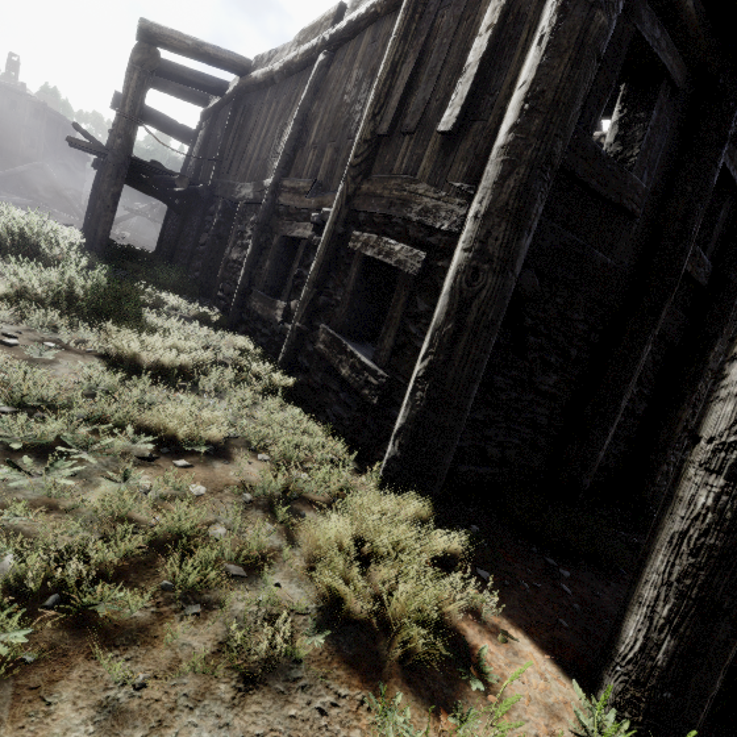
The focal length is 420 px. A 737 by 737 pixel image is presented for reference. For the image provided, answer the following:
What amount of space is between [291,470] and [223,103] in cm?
1220

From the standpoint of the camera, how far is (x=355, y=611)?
1989mm

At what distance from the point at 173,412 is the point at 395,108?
396 cm

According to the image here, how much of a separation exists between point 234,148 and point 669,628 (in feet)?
36.5

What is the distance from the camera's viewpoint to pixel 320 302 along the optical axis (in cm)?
508

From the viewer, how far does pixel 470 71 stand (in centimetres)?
385

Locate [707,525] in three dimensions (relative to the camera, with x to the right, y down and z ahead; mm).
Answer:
(1497, 699, 1836)

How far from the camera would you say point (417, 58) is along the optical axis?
472 centimetres

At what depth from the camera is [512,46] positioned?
3648mm

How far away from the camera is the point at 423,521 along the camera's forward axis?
3.09 m

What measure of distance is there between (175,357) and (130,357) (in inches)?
18.3

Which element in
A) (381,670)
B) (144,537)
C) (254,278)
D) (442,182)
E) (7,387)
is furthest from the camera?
(254,278)

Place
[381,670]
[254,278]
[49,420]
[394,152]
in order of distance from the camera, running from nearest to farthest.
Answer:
[381,670] < [49,420] < [394,152] < [254,278]

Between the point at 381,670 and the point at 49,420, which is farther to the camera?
the point at 49,420

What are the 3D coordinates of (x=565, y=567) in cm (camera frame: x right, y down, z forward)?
(161, 164, 339)

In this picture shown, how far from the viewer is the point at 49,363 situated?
12.0 feet

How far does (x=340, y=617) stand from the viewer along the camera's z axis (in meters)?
1.98

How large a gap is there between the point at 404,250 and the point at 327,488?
229cm

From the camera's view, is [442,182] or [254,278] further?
[254,278]

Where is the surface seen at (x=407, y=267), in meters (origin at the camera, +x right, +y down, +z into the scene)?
(0.35, -0.91, 3.92)

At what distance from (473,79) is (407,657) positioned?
4.34m

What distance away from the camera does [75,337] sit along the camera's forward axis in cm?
452

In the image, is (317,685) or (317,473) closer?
(317,685)
